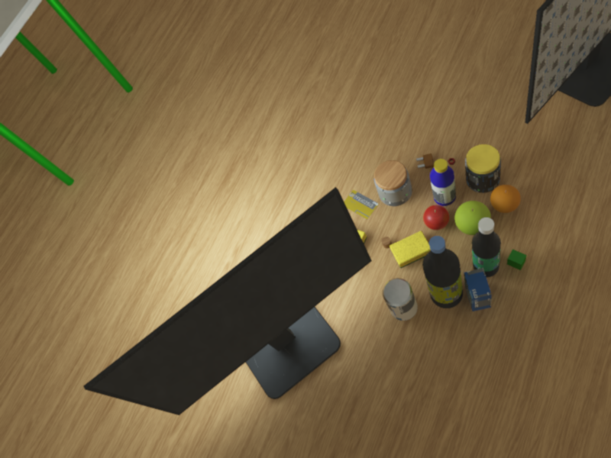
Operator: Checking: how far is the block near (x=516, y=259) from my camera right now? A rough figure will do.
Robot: 128 cm
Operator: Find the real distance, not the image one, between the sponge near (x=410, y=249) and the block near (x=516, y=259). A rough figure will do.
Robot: 24 cm
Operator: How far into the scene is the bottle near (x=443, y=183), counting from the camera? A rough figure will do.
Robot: 133 cm
